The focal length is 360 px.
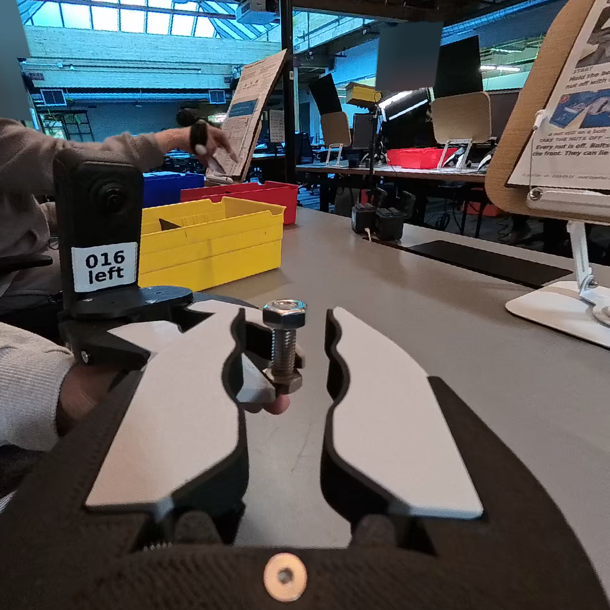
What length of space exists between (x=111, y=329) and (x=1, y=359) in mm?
130

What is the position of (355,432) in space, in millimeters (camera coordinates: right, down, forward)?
(11, 29, 77)

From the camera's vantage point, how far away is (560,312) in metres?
0.440

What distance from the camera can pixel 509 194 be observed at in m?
0.420

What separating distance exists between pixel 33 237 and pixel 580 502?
1063mm

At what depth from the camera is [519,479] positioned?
69 mm

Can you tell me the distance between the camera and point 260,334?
17.1cm

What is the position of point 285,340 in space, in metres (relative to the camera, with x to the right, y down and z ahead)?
(-0.008, 0.015, 0.143)

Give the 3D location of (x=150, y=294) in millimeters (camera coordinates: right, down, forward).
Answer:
(-101, -5, 228)

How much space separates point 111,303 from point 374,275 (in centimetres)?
45.0

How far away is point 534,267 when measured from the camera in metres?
0.599

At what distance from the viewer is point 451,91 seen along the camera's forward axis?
1939 millimetres

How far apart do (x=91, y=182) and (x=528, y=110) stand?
446mm

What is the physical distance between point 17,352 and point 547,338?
1.603ft

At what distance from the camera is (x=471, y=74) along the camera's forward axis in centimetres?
182.0

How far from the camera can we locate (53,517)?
0.056 metres

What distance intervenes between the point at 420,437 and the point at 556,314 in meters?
0.450

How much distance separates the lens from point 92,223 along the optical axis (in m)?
0.203
